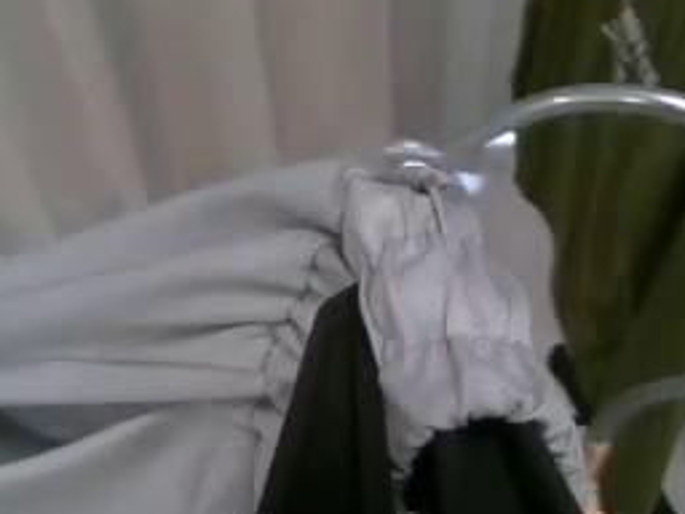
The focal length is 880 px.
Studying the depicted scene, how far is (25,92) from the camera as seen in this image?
1347 mm

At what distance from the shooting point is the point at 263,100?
1.490 meters

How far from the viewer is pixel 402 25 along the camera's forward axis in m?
1.442

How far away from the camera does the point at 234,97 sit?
58.05 inches

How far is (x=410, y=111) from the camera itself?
1.582m

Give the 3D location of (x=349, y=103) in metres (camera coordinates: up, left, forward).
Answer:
(0.264, -0.012, 1.545)

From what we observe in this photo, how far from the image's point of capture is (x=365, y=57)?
1.472m

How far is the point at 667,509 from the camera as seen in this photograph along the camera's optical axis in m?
1.189

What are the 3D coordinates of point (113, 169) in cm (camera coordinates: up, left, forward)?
(14.7, 39.4, 150.7)

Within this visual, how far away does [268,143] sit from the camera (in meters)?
1.555

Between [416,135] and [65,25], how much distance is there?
64.1 cm

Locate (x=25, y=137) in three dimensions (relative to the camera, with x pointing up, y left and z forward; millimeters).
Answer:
(190, 511, 1408)

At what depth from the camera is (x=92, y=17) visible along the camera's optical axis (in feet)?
4.201
